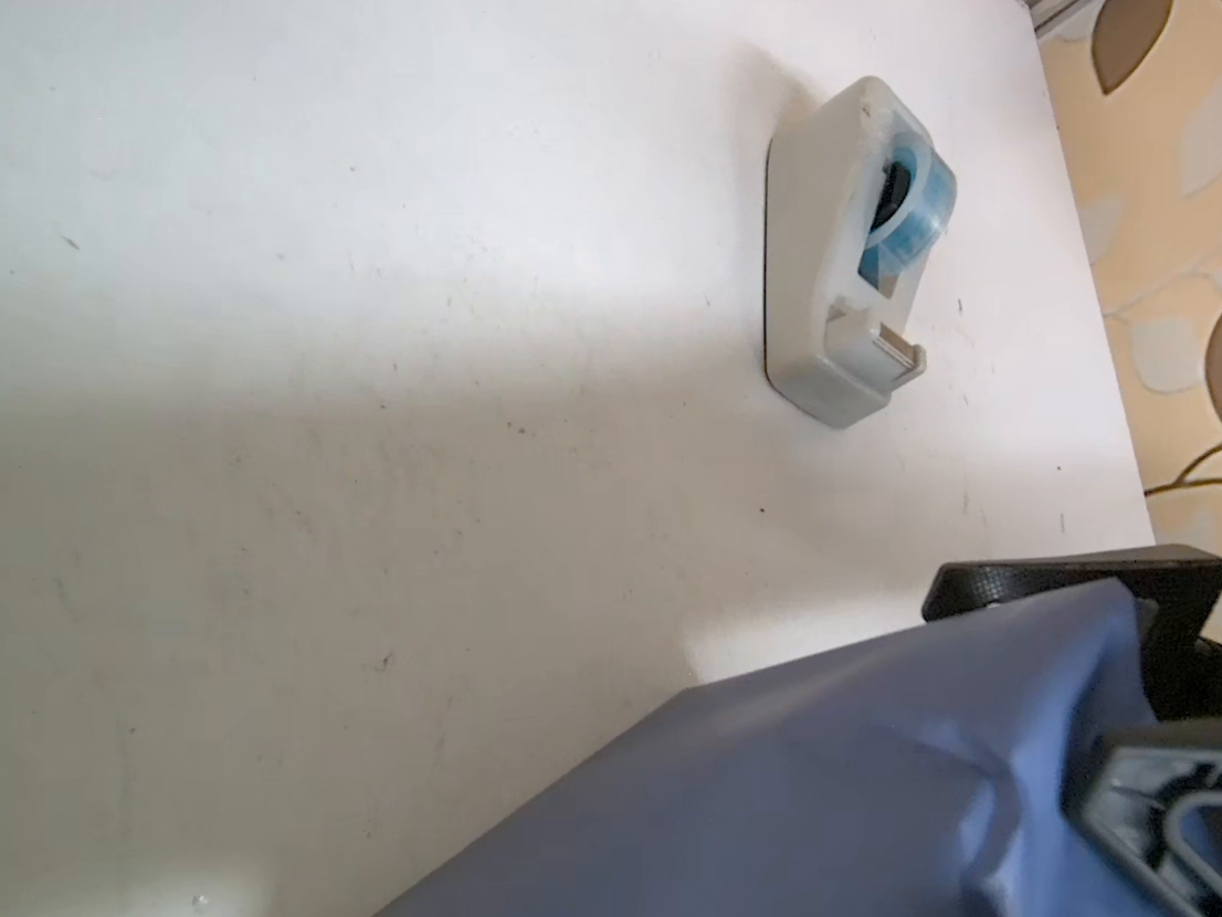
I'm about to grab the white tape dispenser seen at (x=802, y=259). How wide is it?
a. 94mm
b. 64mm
b. 64mm
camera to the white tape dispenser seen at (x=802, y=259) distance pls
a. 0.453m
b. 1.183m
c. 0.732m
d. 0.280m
d. 0.280m
